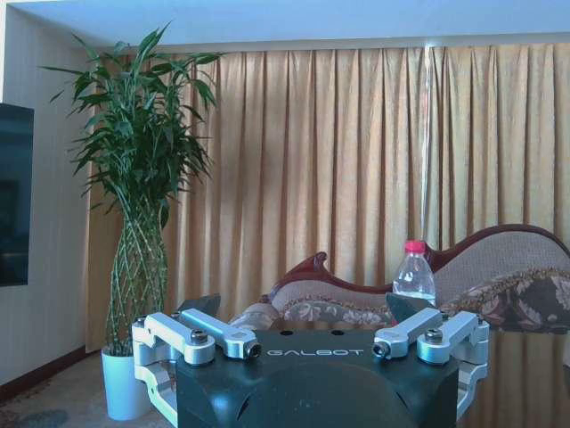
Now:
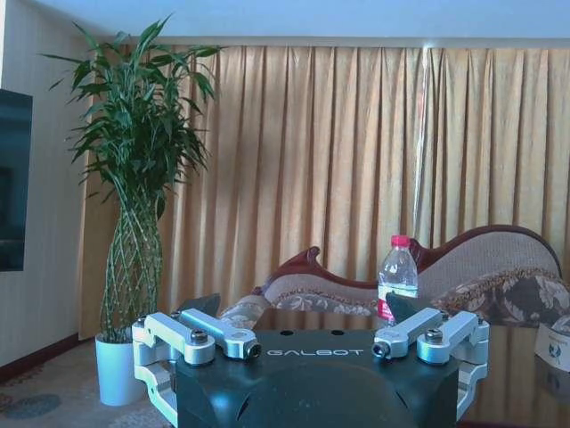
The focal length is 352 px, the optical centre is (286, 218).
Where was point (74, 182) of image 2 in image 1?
[77, 193]
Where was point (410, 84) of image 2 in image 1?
[413, 84]
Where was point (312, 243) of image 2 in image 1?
[318, 249]
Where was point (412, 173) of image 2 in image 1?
[418, 174]
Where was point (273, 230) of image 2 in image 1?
[279, 236]
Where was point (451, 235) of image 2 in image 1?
[461, 236]
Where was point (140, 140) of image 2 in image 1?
[142, 149]
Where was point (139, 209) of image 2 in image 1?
[142, 219]
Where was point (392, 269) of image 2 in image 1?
[407, 277]
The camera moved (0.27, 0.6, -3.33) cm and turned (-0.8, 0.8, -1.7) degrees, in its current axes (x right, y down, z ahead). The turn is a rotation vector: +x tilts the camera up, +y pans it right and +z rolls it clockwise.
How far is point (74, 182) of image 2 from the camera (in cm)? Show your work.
Match in image 1: (77, 193)
Lens distortion: small
Corrected for the turn = (77, 193) rotated by (0.8, -0.8, 1.7) degrees = (71, 181)
Parallax in x = 71 − 74 = -3 px, too small to triangulate
Depth by eye ≈ 255.4 cm
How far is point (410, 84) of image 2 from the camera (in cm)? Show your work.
Match in image 1: (413, 84)
Lens distortion: small
Corrected for the turn = (413, 84) rotated by (0.8, -0.8, 1.7) degrees = (412, 83)
Parallax in x = 412 − 410 = 2 px, too small to triangulate
Depth by eye ≈ 250.1 cm
